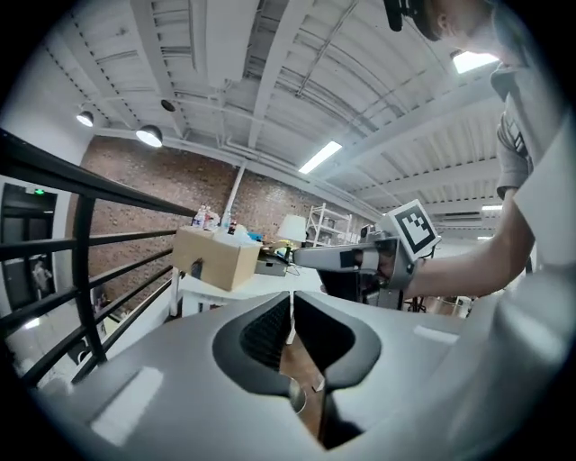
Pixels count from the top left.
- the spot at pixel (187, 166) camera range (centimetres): 275.3
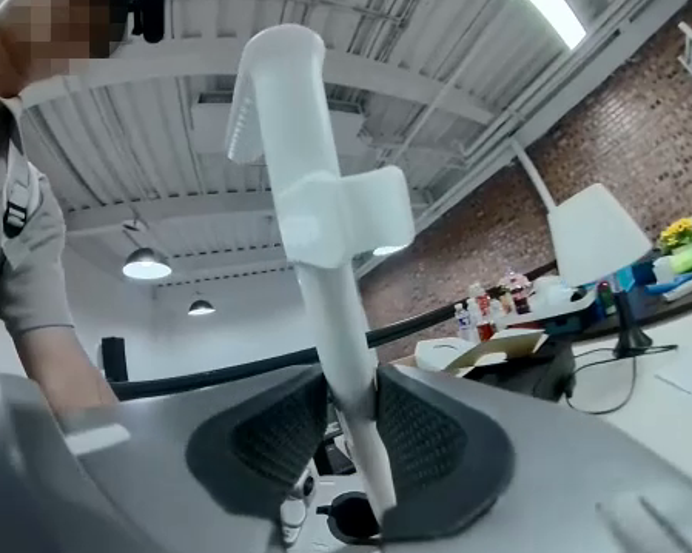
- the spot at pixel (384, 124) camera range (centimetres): 228.7
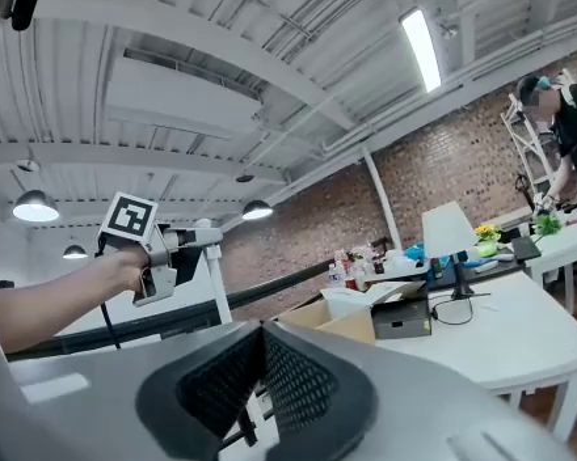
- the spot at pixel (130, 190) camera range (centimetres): 314.3
